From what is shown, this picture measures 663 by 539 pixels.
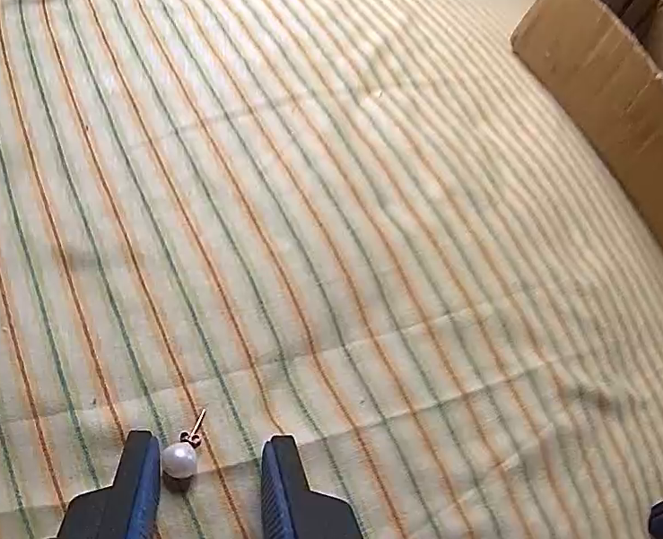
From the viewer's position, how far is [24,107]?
154mm

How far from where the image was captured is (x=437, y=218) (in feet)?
0.618

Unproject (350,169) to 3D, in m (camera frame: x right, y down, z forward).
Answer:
(0.007, -0.034, 0.186)

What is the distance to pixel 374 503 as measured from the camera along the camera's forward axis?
13.1 centimetres

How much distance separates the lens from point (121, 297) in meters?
0.135

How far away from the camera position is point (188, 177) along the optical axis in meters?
0.161

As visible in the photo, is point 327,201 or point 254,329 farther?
point 327,201

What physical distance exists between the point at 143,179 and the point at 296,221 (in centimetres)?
4.7

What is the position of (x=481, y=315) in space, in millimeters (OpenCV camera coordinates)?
(49, 14, 174)

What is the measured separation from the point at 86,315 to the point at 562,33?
25.1 cm

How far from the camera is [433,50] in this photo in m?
0.249

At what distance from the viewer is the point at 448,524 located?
136mm

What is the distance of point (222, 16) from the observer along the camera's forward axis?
20.9 centimetres

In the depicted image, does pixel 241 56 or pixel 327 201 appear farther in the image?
pixel 241 56

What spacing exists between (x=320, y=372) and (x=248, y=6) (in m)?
0.162

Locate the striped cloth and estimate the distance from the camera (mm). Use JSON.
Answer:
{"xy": [25, 212], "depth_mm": 136}

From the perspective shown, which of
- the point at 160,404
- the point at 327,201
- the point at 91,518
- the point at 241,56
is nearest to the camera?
the point at 91,518

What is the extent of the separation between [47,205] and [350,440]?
0.105 metres
